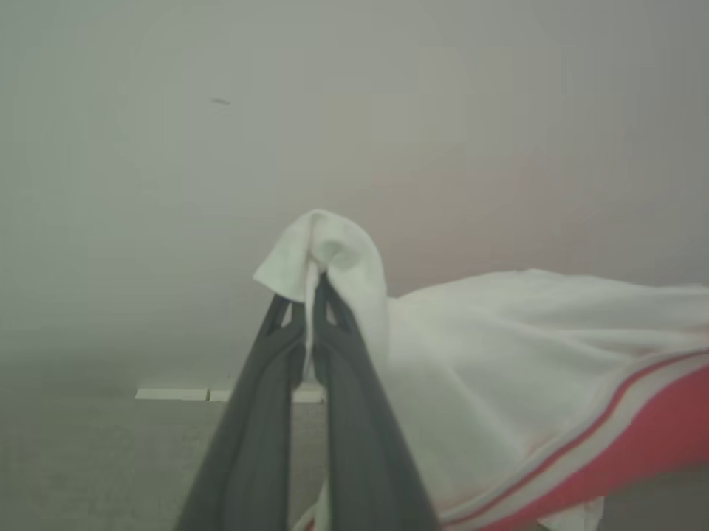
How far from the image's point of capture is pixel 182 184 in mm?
308

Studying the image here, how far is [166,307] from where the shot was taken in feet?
1.255

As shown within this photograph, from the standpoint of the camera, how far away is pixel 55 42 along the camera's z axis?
0.243 meters

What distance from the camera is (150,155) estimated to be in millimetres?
293

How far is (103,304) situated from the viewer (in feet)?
1.222

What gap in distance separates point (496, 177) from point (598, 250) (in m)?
0.132

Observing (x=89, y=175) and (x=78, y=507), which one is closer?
(x=78, y=507)

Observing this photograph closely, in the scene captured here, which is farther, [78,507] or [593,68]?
[593,68]

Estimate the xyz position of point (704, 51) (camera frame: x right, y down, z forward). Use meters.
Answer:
(0.254, -0.155, 0.264)

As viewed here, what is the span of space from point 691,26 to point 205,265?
1.423ft

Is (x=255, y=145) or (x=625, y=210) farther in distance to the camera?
(x=625, y=210)

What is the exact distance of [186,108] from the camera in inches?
10.75

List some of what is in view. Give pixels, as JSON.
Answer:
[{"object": "garment", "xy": [517, 346]}]

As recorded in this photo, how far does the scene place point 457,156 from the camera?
30.1 cm

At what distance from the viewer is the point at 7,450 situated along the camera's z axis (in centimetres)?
19.7

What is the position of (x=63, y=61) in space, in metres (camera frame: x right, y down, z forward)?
(-0.224, -0.158, 0.250)

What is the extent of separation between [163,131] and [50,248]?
0.184 metres

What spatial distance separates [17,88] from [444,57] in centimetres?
33.9
